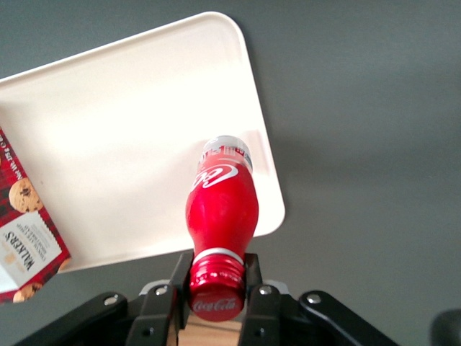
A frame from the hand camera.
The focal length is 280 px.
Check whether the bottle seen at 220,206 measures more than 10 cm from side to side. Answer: No
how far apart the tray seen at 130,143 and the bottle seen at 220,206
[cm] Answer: Approximately 23.0 cm.
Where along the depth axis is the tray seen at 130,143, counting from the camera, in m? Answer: About 0.343 m.
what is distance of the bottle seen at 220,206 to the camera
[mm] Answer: That's 154 mm.
